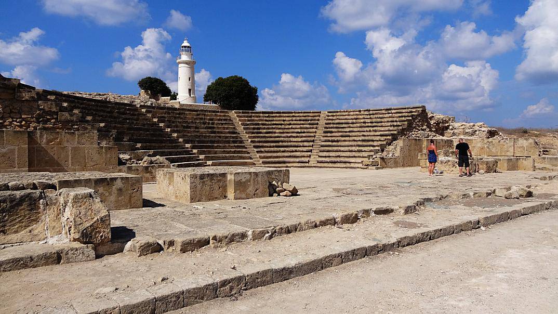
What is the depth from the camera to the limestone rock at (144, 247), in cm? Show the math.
Edge pixels: (130, 250), (162, 246)
Real size parallel to the image plane ≈ 33.2 cm
Size in the image = √((162 - 130)² + (250 - 246)²) = 32 px
Focal length ≈ 400 px
Depth = focal length · real size / size in the image = 400 · 33.2 / 32 = 415.0 cm
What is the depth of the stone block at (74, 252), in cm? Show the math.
Edge pixels: (59, 254), (95, 251)
Real size parallel to the image plane ≈ 34.3 cm
Size in the image = √((95 - 59)² + (254 - 251)²) = 36 px
Depth = focal length · real size / size in the image = 400 · 34.3 / 36 = 381.1 cm
